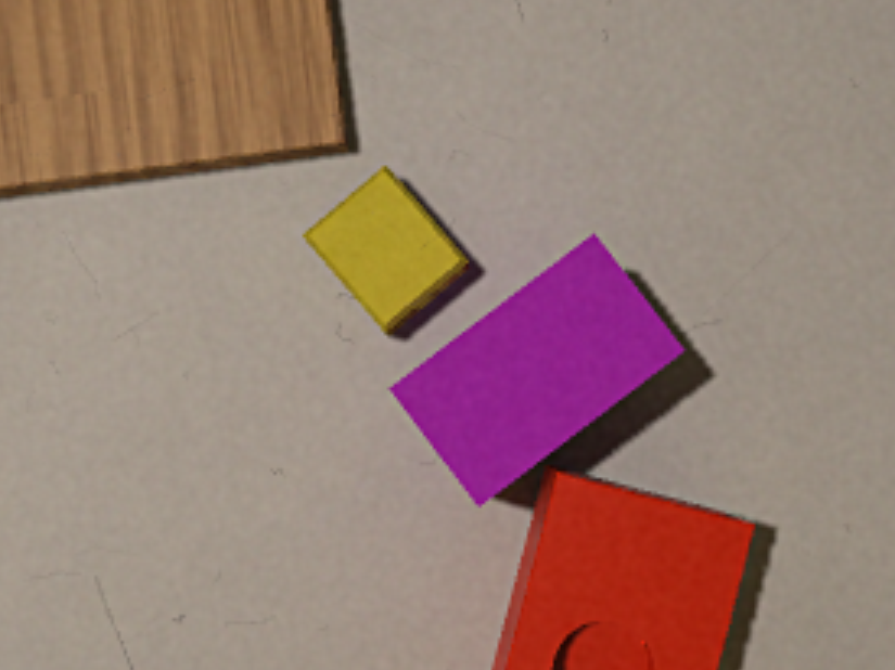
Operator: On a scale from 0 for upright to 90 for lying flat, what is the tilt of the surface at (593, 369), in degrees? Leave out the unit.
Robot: 90
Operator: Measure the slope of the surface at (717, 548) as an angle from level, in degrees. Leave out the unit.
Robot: 0
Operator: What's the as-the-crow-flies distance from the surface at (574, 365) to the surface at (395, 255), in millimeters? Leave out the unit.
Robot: 55
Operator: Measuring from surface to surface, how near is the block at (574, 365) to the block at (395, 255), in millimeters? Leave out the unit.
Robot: 13
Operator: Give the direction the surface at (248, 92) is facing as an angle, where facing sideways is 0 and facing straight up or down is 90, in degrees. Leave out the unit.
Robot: 90
